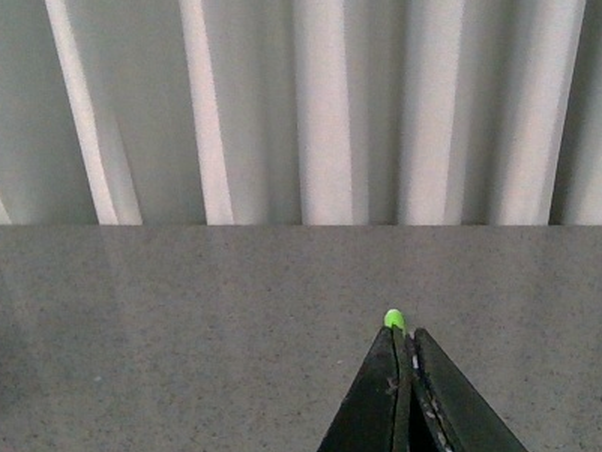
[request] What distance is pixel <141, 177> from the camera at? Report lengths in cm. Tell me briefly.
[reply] The camera is separated from pixel <141, 177> by 67.8 centimetres.
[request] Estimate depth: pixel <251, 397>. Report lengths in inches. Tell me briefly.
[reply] The camera sees pixel <251, 397> at a depth of 17.7 inches.
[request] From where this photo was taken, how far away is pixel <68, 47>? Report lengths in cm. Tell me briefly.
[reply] From the lens, pixel <68, 47> is about 56.6 centimetres away.
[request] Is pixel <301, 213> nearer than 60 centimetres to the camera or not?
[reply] No
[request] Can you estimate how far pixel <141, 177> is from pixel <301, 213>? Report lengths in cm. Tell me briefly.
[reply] A string stretched from pixel <301, 213> to pixel <141, 177> would measure 18.4 centimetres.
